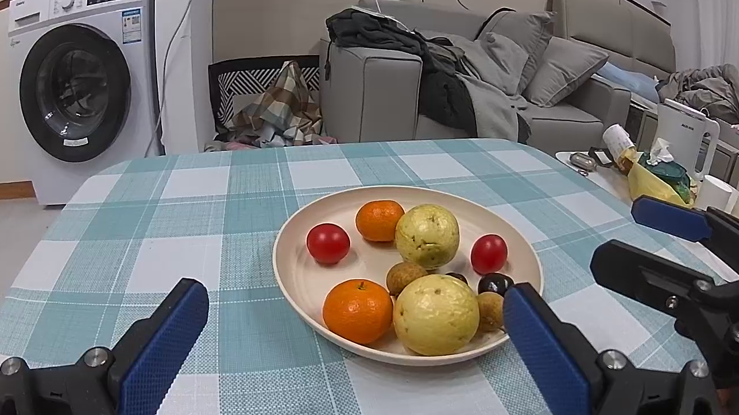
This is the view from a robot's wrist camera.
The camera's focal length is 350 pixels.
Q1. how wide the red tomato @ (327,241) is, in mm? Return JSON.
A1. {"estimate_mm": 31}

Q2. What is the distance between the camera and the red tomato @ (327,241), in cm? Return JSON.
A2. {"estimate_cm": 25.1}

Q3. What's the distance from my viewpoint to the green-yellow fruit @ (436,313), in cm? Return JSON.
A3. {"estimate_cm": 16.7}

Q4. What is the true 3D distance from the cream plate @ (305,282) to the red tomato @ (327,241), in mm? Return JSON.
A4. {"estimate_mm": 34}

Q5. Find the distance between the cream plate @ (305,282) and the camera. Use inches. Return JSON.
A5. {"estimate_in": 9.5}

